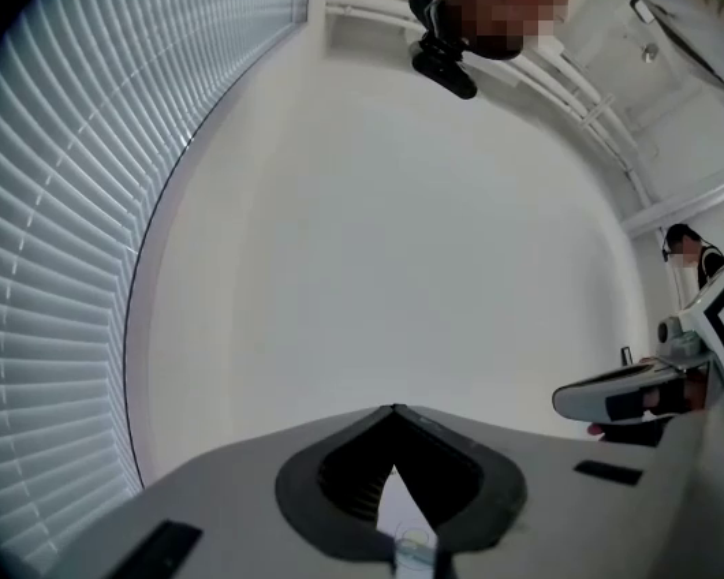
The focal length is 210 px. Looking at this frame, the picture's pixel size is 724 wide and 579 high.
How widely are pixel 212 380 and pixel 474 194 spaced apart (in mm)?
983

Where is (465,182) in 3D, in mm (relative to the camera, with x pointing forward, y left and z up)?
(699, -386, 425)

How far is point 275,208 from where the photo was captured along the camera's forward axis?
569mm

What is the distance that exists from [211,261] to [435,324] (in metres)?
0.562

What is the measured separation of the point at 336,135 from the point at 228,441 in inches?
38.96

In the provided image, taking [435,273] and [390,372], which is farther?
[435,273]

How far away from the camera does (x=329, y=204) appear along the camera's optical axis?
1.951 ft

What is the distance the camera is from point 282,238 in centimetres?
54.9

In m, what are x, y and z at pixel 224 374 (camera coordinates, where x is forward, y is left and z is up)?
(0.421, 0.327, -0.192)

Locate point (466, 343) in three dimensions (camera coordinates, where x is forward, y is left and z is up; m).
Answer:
(0.535, -0.301, -0.154)

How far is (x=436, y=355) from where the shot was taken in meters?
0.517

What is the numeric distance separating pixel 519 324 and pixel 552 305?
228 millimetres

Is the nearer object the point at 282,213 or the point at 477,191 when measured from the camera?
the point at 282,213

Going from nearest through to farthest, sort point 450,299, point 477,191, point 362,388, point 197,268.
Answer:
point 197,268 < point 362,388 < point 450,299 < point 477,191

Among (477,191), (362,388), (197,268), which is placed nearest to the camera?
(197,268)

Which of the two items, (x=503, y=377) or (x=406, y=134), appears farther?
(x=406, y=134)

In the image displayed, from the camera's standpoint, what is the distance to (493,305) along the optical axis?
578 millimetres

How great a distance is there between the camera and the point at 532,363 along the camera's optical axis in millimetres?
540

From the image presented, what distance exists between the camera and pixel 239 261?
20.30 inches

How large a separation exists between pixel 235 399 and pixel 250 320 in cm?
20.0

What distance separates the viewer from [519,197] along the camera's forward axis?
0.736m

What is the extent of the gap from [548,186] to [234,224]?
4.664 ft

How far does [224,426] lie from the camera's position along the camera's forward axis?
1.245 feet
